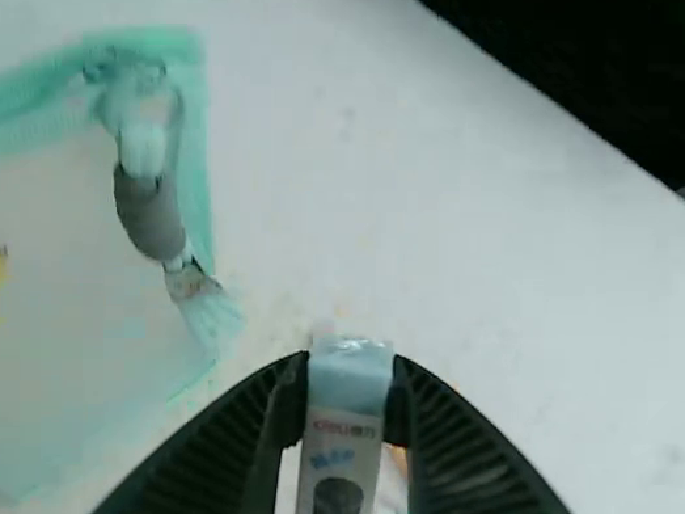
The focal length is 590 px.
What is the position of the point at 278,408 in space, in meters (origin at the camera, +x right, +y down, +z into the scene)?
(-0.012, 0.029, 0.114)

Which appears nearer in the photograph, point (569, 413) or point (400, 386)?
point (400, 386)

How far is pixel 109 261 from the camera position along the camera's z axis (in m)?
0.36

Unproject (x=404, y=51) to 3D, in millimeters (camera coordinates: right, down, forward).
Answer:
(49, -162, 473)

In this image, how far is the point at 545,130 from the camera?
47.4cm

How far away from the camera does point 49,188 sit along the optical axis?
374mm

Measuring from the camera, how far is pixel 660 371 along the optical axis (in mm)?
413

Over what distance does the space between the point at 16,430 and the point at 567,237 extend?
377 millimetres

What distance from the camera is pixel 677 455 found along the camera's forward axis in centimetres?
39.1

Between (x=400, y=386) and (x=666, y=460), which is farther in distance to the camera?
(x=666, y=460)

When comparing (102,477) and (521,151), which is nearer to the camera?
(102,477)

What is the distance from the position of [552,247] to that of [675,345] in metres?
0.11

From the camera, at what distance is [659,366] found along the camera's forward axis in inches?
16.29

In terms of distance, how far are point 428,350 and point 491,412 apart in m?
0.06

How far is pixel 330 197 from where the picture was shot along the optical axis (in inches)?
16.15

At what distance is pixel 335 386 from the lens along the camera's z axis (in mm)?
124

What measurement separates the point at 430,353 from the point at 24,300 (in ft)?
0.80
